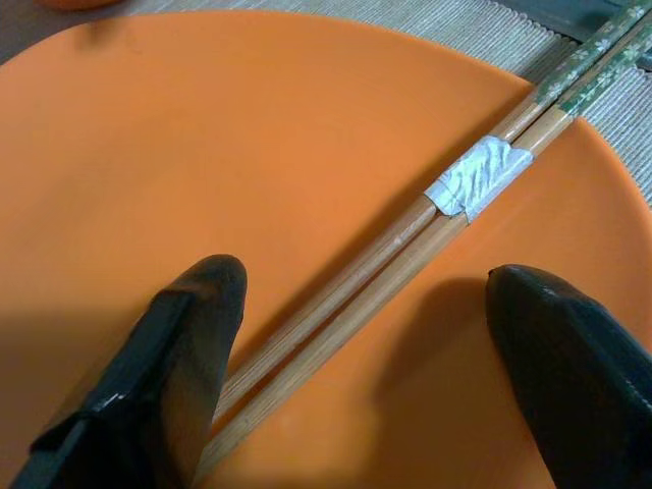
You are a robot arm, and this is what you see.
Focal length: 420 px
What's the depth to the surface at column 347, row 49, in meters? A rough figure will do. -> 0.14
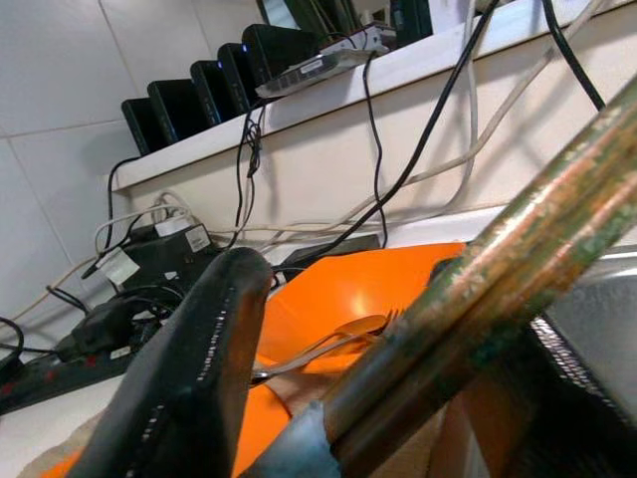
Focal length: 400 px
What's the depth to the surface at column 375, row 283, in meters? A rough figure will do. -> 0.38
